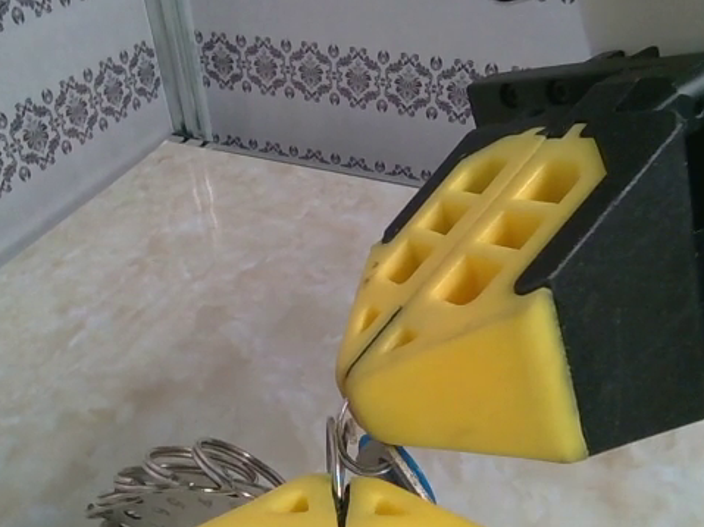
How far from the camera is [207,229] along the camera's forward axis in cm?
56.5

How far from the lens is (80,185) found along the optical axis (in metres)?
0.645

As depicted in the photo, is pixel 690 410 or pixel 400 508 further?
pixel 690 410

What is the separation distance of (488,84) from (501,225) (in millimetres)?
62

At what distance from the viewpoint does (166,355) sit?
433 mm

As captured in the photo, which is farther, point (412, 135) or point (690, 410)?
point (412, 135)

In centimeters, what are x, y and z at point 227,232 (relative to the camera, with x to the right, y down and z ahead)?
(-12.1, -2.9, 56.0)

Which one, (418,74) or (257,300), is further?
(418,74)

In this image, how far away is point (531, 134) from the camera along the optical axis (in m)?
0.119

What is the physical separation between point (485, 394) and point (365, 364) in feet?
0.070

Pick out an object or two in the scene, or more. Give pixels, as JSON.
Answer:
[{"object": "thin keyring", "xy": [180, 477]}, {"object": "key", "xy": [410, 471]}]

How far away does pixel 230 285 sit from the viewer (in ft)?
1.635

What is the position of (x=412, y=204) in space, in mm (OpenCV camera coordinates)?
(13, -13, 131)

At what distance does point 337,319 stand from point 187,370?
123 mm

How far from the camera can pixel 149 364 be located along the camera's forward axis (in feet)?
1.399

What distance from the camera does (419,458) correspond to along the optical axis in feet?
1.187

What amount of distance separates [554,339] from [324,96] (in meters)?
0.653

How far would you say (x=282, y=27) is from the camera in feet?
2.208
